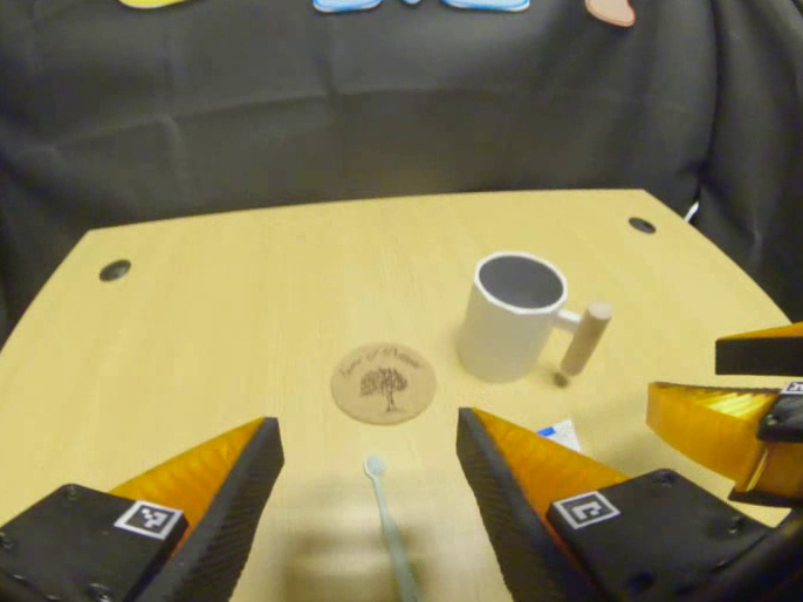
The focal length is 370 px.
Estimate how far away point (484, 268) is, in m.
0.339
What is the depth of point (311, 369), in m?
0.361
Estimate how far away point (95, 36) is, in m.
0.493
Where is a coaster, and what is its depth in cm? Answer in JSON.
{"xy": [385, 375], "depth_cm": 34.9}
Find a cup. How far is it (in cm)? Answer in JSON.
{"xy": [520, 287], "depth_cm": 35.3}
